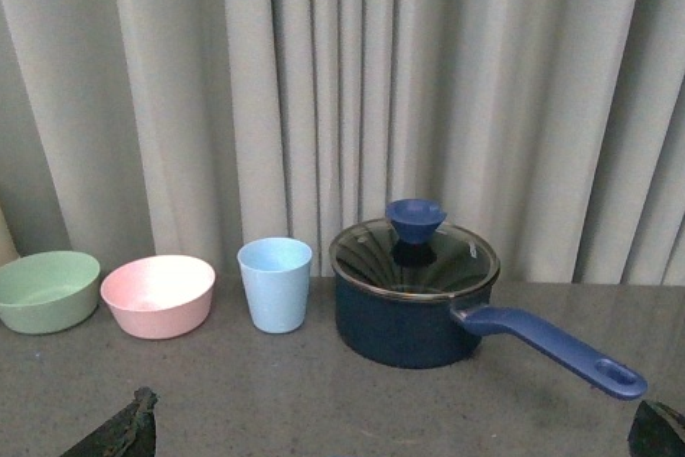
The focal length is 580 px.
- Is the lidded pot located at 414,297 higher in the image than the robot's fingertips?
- Yes.
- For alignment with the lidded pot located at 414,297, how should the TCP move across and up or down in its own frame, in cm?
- Shift 5.7 cm right and 19.6 cm down.
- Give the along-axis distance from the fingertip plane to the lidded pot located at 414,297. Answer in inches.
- Approximately 14.4 in.
